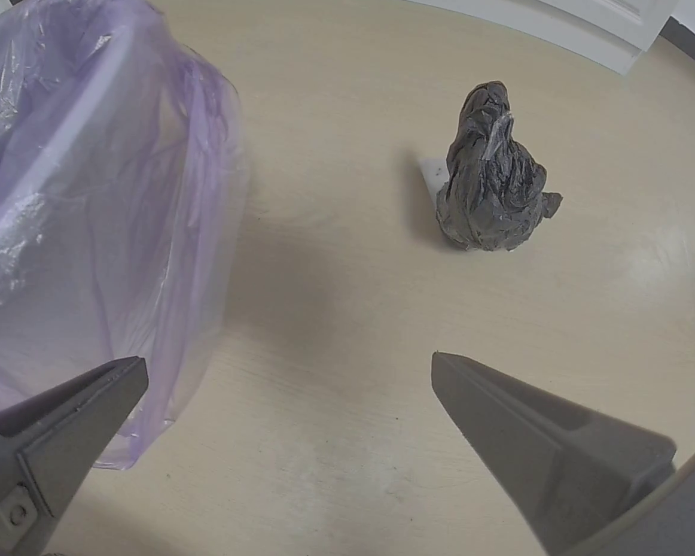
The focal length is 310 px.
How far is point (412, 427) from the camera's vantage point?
10.93 inches

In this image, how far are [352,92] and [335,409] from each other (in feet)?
1.264

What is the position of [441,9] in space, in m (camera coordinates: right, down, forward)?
(0.220, -0.521, 0.481)

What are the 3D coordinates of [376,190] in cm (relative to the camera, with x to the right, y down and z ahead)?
(3.4, -9.6, 34.0)

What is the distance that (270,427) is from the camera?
264mm

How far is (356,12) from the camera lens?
45.0 centimetres

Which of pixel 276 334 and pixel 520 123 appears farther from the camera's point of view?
pixel 520 123

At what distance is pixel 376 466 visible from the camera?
0.264m

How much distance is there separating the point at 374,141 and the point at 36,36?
0.351 m

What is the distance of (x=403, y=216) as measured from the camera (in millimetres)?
334

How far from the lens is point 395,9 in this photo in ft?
1.526

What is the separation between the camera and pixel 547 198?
0.254m

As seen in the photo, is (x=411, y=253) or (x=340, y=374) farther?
(x=411, y=253)

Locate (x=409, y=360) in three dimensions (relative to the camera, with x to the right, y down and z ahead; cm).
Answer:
(5.8, 7.7, 29.4)

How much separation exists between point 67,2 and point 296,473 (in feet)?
1.236

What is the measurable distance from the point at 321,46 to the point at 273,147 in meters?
0.227

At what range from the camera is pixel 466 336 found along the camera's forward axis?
0.306 m

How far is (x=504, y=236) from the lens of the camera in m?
0.232

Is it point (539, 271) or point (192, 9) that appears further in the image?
point (192, 9)

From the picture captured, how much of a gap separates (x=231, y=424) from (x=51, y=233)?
247mm

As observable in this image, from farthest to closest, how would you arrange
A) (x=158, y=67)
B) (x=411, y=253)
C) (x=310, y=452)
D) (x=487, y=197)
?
(x=411, y=253)
(x=310, y=452)
(x=487, y=197)
(x=158, y=67)

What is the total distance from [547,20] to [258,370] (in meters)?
0.775

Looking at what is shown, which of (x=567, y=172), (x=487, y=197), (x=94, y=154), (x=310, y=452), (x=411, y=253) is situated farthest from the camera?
(x=567, y=172)
